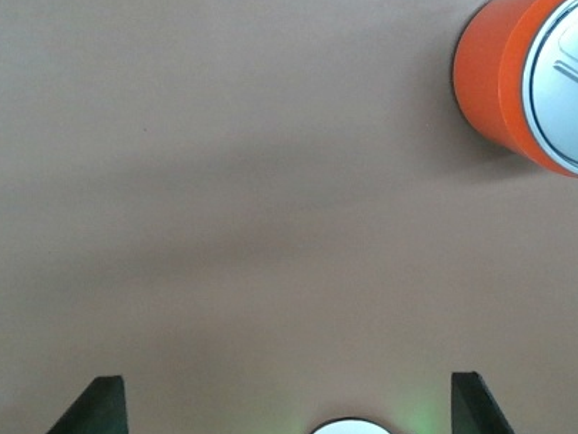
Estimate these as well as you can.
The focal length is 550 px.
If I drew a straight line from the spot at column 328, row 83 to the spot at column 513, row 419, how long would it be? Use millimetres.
522 mm
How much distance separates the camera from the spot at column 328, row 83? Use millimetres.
630 mm
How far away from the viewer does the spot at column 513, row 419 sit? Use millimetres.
757 mm
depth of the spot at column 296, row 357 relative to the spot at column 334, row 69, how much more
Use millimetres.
119 mm
